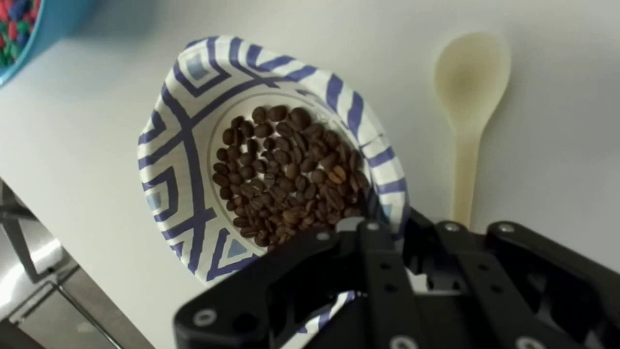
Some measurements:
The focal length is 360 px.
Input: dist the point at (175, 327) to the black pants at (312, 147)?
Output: Not in this picture.
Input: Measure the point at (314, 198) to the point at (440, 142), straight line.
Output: 80 millimeters.
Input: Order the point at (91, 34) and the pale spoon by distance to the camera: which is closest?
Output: The pale spoon.
